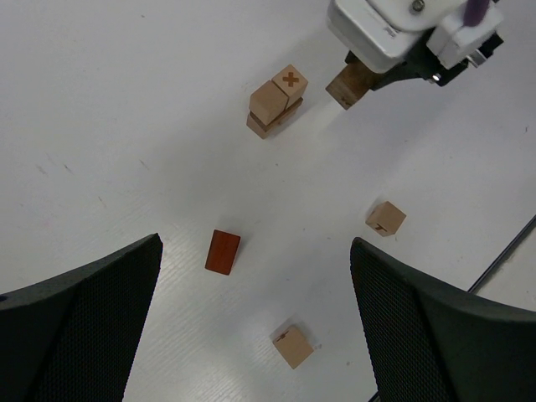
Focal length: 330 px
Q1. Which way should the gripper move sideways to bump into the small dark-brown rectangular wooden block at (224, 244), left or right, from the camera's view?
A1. Left

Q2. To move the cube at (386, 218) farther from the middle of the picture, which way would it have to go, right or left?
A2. Right

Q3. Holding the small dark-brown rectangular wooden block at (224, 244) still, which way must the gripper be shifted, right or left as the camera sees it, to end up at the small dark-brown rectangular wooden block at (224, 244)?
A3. Left

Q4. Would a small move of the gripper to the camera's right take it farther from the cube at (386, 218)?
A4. No

